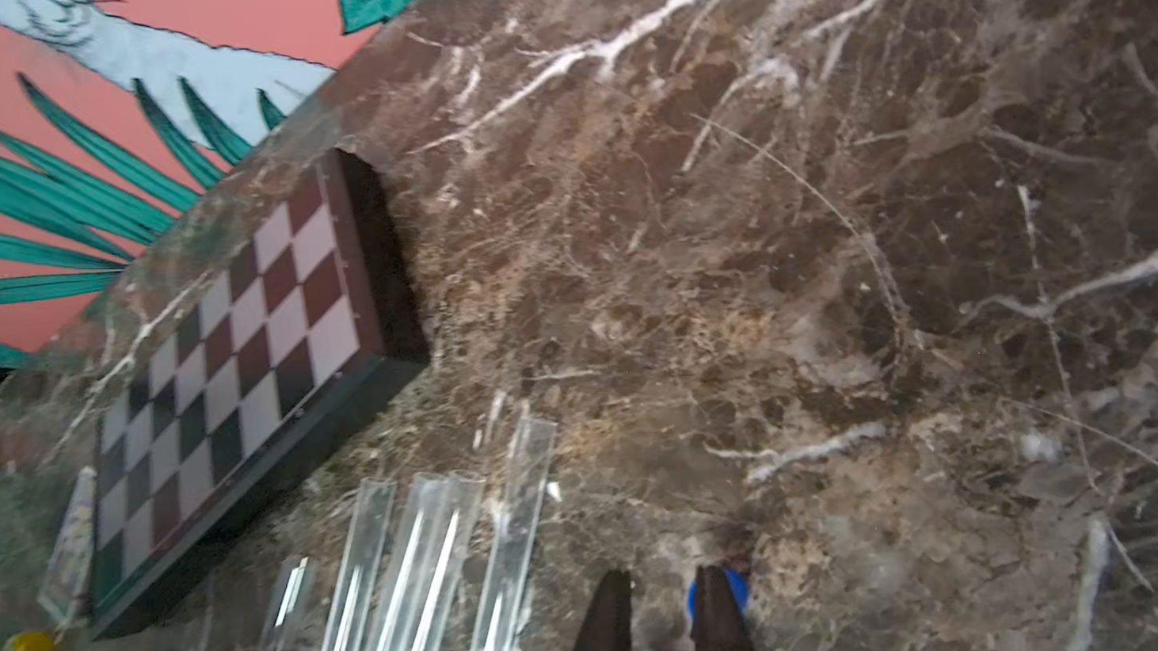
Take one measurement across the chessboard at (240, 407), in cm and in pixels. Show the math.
Real size ~ 28.5 cm
Edges: (92, 574), (396, 235)
Size in pixels = sqrt((396 - 92)**2 + (574 - 235)**2) = 455 px
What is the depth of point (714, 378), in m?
0.199
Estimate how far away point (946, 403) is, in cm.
16.2
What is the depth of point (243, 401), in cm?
29.6
